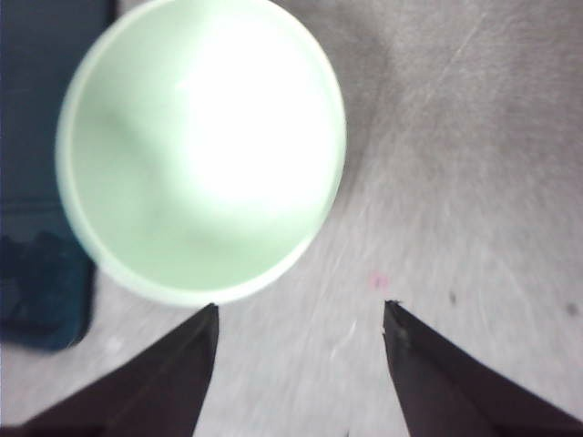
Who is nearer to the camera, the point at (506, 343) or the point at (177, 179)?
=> Looking at the point at (506, 343) and the point at (177, 179), the camera sits closer to the point at (506, 343).
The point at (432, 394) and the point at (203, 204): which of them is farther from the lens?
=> Between the point at (203, 204) and the point at (432, 394), the one that lies farther from the camera is the point at (203, 204).
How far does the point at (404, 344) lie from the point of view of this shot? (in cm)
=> From the lens, the point at (404, 344) is about 10 cm away.
